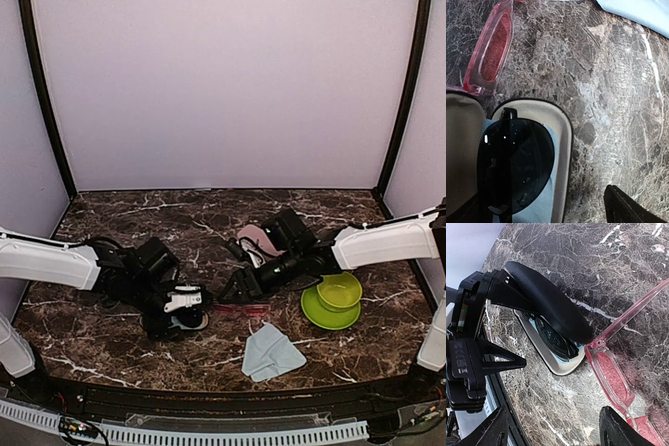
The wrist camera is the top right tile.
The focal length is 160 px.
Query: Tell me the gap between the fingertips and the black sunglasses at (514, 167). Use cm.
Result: The black sunglasses at (514, 167) is 3.0 cm away.
